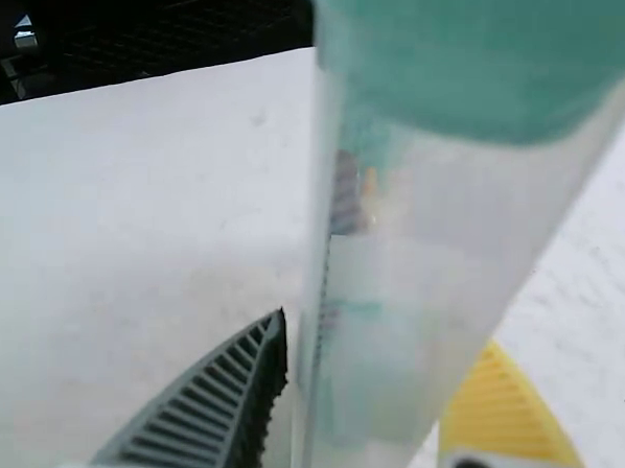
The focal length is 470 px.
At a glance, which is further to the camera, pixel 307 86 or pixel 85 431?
pixel 307 86

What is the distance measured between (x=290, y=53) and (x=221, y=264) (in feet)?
0.84

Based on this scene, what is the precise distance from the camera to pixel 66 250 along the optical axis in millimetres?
303

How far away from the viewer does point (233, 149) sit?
0.36 m

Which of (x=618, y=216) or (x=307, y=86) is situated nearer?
(x=618, y=216)

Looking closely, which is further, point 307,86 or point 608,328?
point 307,86

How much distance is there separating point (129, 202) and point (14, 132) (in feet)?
0.48

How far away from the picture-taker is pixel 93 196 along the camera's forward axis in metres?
0.34

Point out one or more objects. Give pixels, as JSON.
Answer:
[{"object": "pouch", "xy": [419, 254]}]

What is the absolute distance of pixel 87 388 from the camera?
9.37 inches

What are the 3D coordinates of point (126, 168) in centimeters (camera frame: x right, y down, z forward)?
(-13.9, -4.9, 35.5)

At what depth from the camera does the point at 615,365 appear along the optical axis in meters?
0.23

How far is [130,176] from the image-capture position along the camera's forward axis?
349 mm

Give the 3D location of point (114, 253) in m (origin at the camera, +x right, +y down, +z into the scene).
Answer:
(-0.125, 0.012, 0.299)

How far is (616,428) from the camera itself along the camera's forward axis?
0.21m

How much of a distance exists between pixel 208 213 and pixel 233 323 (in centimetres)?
9.2

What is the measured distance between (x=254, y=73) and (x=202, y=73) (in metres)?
0.05

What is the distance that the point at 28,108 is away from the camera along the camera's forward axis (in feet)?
1.35
